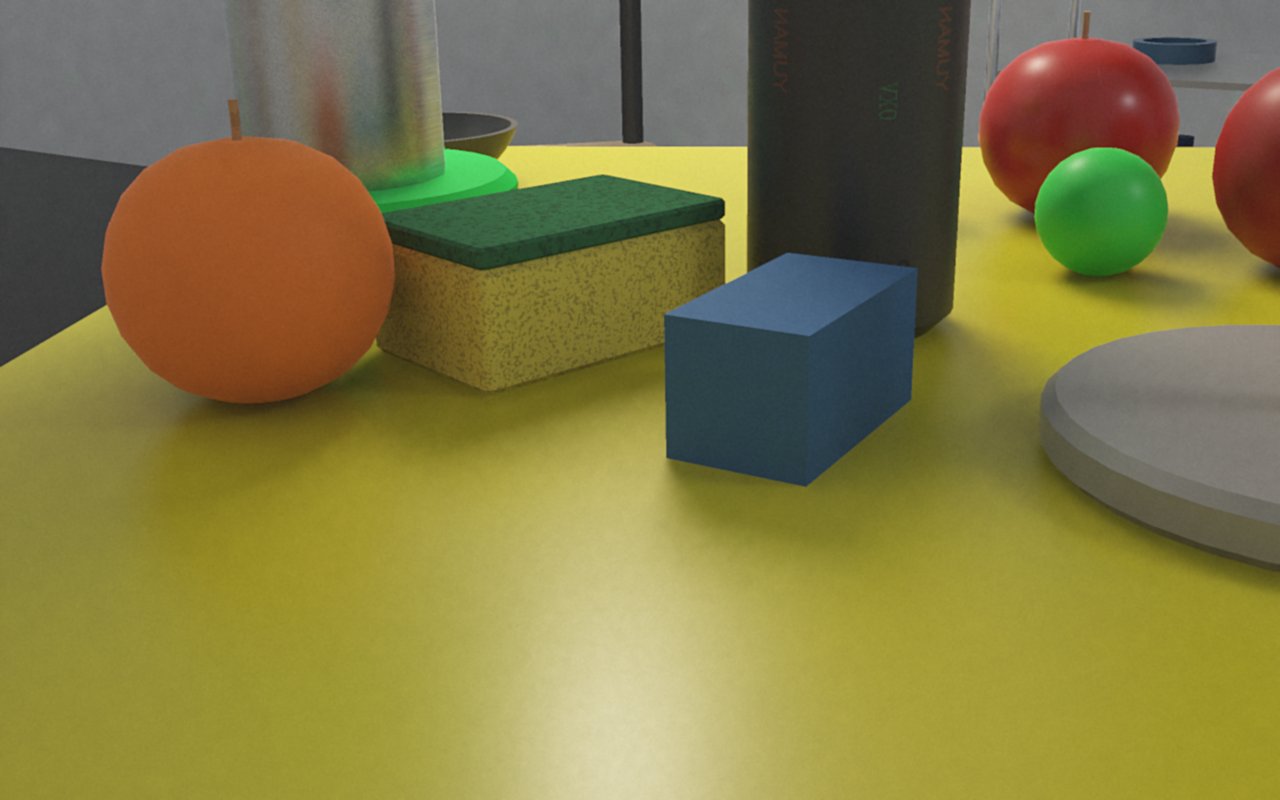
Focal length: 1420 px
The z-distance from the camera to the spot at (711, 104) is 320 centimetres.
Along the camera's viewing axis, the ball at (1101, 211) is 46 centimetres out.
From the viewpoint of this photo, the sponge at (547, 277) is 38 centimetres away.
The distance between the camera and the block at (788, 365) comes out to 31 centimetres.
